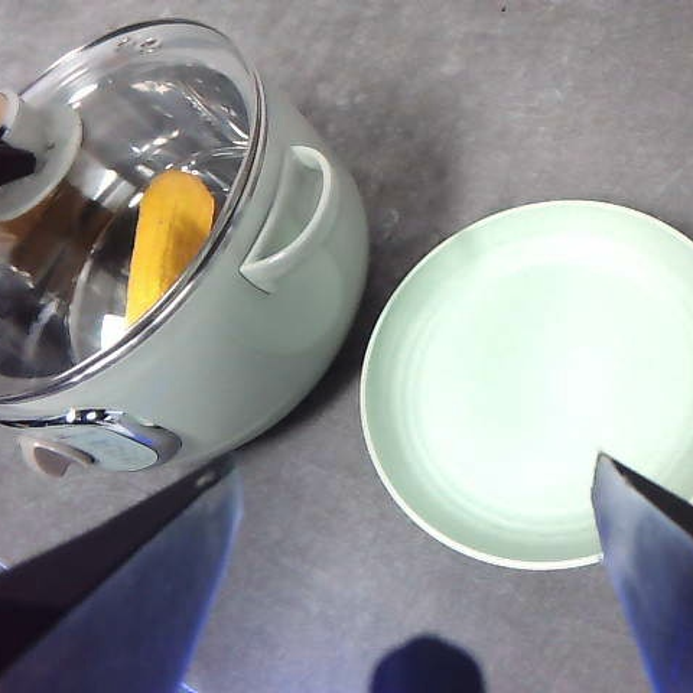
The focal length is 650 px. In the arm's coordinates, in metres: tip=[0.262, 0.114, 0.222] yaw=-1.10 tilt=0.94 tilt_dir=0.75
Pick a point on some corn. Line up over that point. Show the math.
Corn: at (172, 246)
Where the gripper would land: (567, 611)
Gap right in the image ≈ -0.200 m
Gap up in the image ≈ 0.200 m
Image right, in the arm's axes = (cos(yaw), sin(yaw)) = (cos(-1.10), sin(-1.10)) = (0.454, -0.891)
Image up, in the arm's axes = (-sin(yaw), cos(yaw)) = (0.891, 0.454)
Move = gap right × image right + gap up × image up = -0.200 × (0.454, -0.891) + 0.200 × (0.891, 0.454) = (0.087, 0.269) m
New position = tip + move = (0.262, 0.114) + (0.087, 0.269) = (0.349, 0.383) m
Length of the move = √(0.087² + 0.269²) = 0.283 m
Already lined up (within 0.02 m)? 0.283 ≥ 0.02, so no
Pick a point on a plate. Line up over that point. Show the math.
Plate: at (558, 381)
Where the gripper would land: (567, 611)
Gap right in the image ≈ 0.009 m
Gap up in the image ≈ 0.113 m
Image right, in the arm's axes = (cos(yaw), sin(yaw)) = (cos(-1.10), sin(-1.10)) = (0.454, -0.891)
Image up, in the arm's axes = (-sin(yaw), cos(yaw)) = (0.891, 0.454)
Move = gap right × image right + gap up × image up = 0.009 × (0.454, -0.891) + 0.113 × (0.891, 0.454) = (0.105, 0.043) m
New position = tip + move = (0.262, 0.114) + (0.105, 0.043) = (0.367, 0.157) m
Length of the move = √(0.105² + 0.043²) = 0.113 m
Already lined up (within 0.02 m)? 0.113 ≥ 0.02, so no
